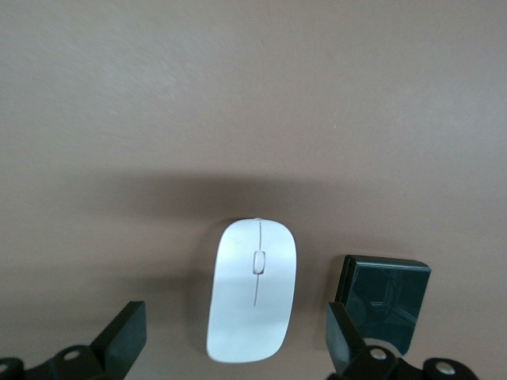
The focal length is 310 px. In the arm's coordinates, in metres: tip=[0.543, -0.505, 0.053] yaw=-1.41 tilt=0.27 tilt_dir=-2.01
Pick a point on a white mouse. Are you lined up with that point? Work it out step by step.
White mouse: pixel (253, 301)
Where the gripper would land: (226, 273)
Error right in the image ≈ 0.018 m
Error up in the image ≈ -0.022 m
Image right, in the arm's axes = (cos(yaw), sin(yaw)) = (cos(-1.41), sin(-1.41)) = (0.160, -0.987)
Image up, in the arm's axes = (-sin(yaw), cos(yaw)) = (0.987, 0.160)
Move = error right * image right + error up * image up = 0.018 * (0.160, -0.987) + (-0.022) * (0.987, 0.160) = (-0.019, -0.021) m
Target = tip + move = (0.543, -0.505) + (-0.019, -0.021) = (0.524, -0.526) m
Distance to move = sqrt((-0.019)^2 + (-0.021)^2) = 0.028 m
Lined up (within 0.02 m)? 0.028 >= 0.02, so no
